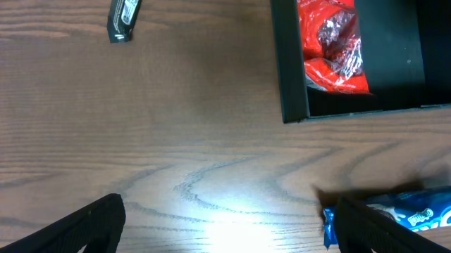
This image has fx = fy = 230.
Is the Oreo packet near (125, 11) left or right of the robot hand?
left
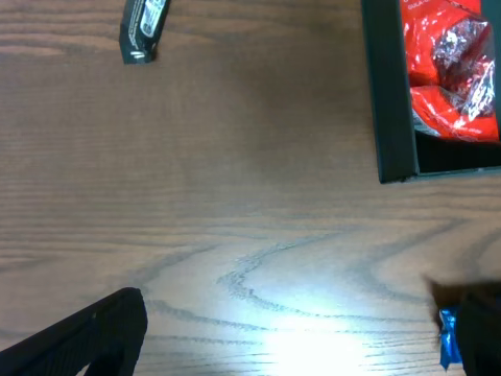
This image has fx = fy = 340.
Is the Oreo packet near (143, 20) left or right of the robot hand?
left
